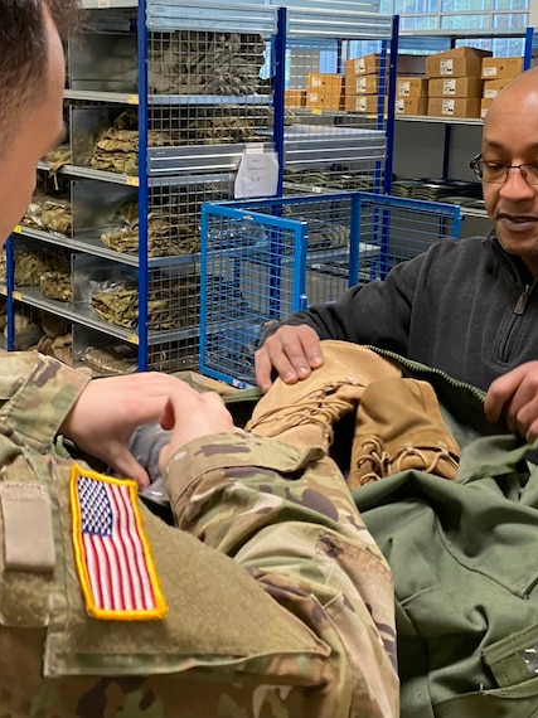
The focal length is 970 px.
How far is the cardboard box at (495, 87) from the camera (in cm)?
590.0
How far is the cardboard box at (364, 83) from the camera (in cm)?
593.0
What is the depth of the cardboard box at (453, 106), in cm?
607.4
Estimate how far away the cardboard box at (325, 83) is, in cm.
612.1
